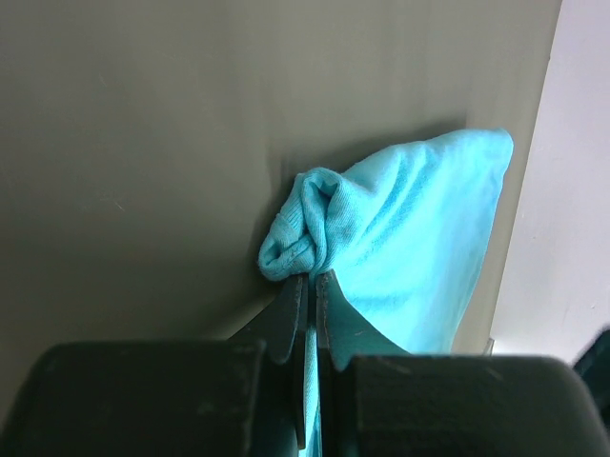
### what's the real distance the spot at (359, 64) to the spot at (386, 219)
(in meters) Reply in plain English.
The real-world distance between the spot at (359, 64) and the spot at (386, 219) is approximately 0.067 m.

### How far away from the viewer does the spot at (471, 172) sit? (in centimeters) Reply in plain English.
The distance between the lens and the spot at (471, 172) is 24.1 cm.

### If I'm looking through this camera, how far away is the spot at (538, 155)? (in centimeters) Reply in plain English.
The distance from the camera to the spot at (538, 155) is 60.2 cm.

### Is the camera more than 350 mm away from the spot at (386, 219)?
no

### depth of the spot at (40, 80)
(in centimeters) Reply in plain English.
The camera is separated from the spot at (40, 80) by 7.0 cm.

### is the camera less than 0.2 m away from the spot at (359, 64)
yes

